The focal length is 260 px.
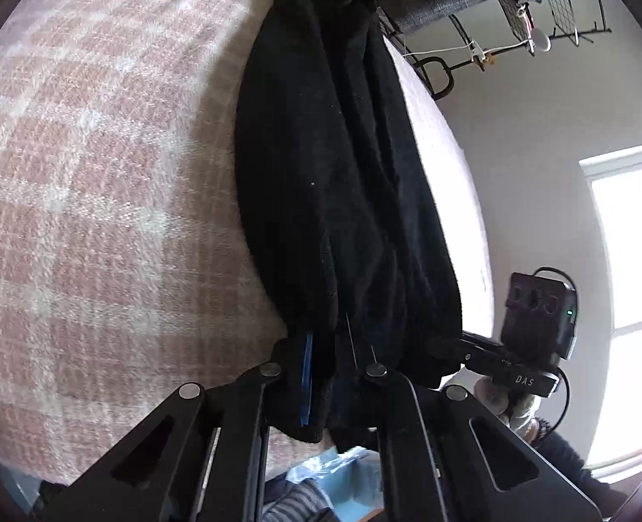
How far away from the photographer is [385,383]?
0.073 m

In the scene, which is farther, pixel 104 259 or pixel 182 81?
pixel 182 81

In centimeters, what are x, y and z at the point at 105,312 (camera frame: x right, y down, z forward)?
(-8.0, 2.0, 7.2)

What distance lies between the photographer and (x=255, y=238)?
0.122m

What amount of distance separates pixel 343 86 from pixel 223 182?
0.143 m

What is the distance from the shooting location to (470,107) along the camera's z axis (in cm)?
118.3

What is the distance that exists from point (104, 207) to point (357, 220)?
142 mm

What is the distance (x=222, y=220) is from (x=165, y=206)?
0.091 feet

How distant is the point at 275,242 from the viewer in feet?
0.402

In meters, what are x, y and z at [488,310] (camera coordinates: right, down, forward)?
(0.417, 0.125, 0.553)

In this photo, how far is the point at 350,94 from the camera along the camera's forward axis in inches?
7.22

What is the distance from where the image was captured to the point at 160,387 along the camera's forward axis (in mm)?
81

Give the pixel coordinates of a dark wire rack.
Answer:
(513, 15)

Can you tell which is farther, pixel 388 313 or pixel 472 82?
pixel 472 82

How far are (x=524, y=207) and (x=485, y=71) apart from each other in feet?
3.048

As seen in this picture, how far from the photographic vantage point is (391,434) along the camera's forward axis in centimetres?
5.3

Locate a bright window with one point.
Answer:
(626, 282)

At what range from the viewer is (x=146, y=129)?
89mm

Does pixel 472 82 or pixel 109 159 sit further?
pixel 472 82
